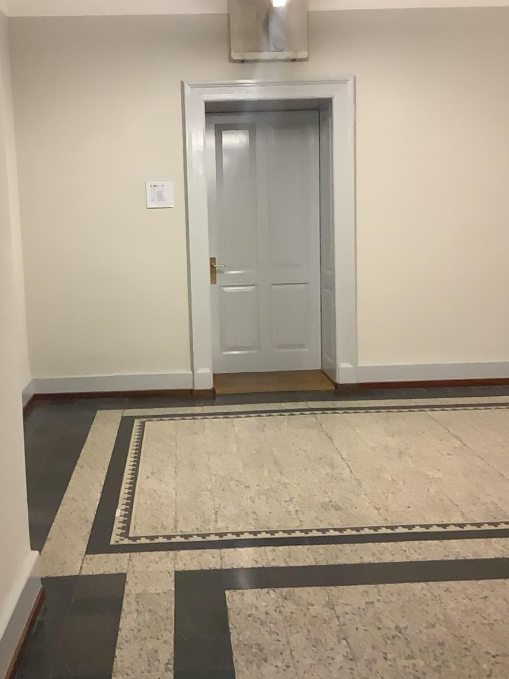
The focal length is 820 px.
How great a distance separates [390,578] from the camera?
335 cm

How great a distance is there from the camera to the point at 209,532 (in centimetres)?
380

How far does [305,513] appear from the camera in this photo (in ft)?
13.2

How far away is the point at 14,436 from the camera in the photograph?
2.84m

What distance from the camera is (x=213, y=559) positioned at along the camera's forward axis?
139 inches

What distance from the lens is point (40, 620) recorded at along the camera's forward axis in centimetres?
300

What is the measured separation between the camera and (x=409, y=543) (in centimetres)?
368

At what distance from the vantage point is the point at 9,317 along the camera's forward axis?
286 centimetres

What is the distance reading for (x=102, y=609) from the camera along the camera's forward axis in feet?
10.1
